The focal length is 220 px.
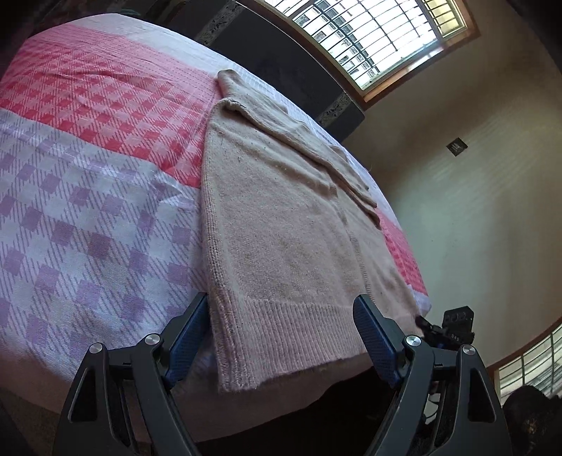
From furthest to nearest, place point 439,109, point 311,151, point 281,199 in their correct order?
1. point 439,109
2. point 311,151
3. point 281,199

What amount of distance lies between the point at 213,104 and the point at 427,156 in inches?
82.38

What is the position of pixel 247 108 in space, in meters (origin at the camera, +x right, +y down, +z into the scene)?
(-0.048, -0.181, 0.261)

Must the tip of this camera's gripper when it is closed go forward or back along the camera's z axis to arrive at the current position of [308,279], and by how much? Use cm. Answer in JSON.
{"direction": "forward", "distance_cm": 5.4}

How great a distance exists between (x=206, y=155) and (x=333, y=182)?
0.881 ft

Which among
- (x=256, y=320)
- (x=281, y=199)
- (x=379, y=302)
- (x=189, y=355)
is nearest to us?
(x=189, y=355)

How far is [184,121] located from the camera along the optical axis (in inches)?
6.91

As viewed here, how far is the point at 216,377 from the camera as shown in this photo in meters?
0.094

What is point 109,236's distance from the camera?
0.088 meters

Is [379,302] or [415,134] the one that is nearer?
[379,302]

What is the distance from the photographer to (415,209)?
1.616 metres

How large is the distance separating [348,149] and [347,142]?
72 millimetres

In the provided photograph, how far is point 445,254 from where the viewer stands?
1.324 meters

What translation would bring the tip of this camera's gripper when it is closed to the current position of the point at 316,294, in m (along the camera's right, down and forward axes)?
(0.030, 0.015, 0.052)

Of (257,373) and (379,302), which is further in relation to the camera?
(379,302)

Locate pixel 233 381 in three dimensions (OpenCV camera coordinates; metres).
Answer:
(-0.024, 0.072, 0.089)

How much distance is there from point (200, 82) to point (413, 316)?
0.549 meters

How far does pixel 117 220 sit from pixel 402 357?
0.152 metres

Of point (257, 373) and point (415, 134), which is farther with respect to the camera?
point (415, 134)

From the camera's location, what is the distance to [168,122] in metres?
0.160

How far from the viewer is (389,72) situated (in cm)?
127.9

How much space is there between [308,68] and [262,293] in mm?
1439

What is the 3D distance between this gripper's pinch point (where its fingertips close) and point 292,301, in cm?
3.0

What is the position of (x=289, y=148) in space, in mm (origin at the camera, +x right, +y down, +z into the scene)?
(11, -138, 313)

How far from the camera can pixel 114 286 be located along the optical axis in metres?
0.080

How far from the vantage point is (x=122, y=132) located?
118mm

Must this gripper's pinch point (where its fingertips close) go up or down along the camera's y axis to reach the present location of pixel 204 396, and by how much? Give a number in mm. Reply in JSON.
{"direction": "down", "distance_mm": 48}
